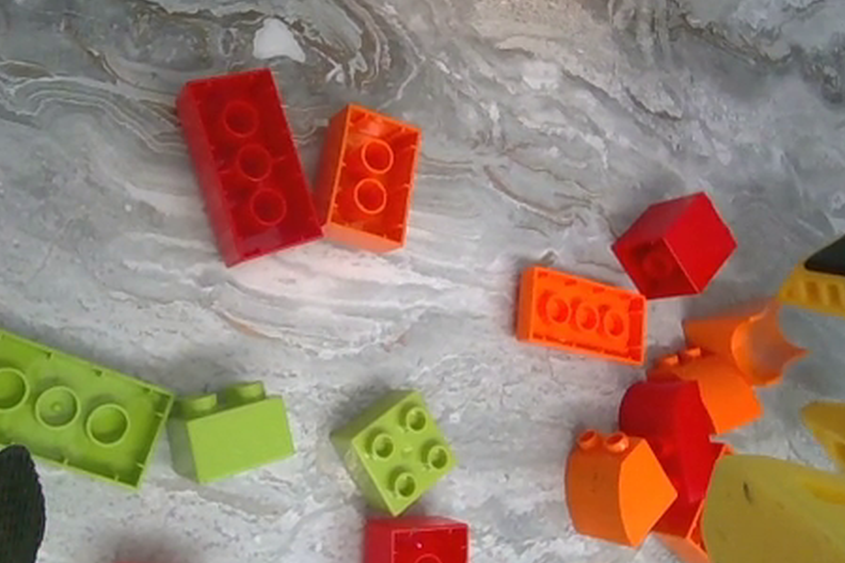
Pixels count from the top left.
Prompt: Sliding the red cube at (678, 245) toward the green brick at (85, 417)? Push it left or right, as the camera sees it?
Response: left

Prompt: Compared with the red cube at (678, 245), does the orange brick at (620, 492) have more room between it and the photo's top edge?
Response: yes

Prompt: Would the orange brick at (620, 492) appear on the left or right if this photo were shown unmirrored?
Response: right

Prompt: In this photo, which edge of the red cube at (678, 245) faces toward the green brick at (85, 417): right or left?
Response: left

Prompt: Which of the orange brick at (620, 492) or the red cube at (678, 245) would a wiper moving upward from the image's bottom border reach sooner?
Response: the orange brick

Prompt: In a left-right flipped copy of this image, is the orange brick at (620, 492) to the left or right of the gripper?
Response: left

